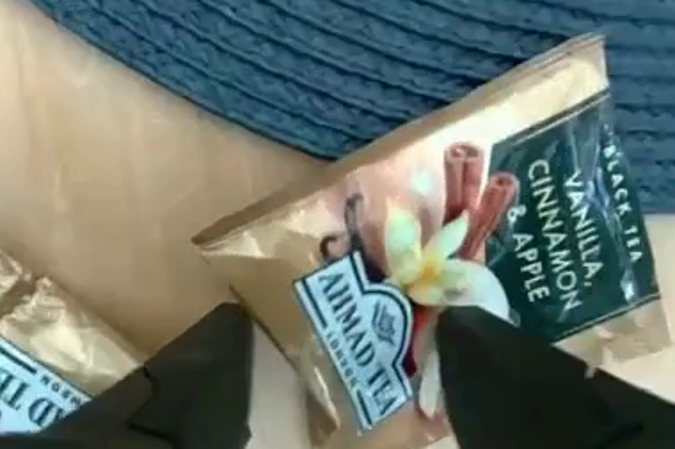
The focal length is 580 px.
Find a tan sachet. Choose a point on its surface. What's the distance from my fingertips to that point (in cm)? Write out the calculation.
Where the fingertips would meet: pixel (347, 319), depth ≈ 10.9 cm
Tan sachet: pixel (476, 213), depth ≈ 9.2 cm
Ahead = object depth - fingertip depth = 9.2 - 10.9 = -1.7 cm
Right of the fingertips ≈ 1.9 cm
Down from the fingertips ≈ -2.0 cm
Distance = √(ahead² + right² + down²) = √((-1.7)² + 1.9² + (-2.0)²) = 3.2 cm
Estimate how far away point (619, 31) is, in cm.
10.2
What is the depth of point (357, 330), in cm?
9.3
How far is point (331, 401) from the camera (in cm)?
9.7
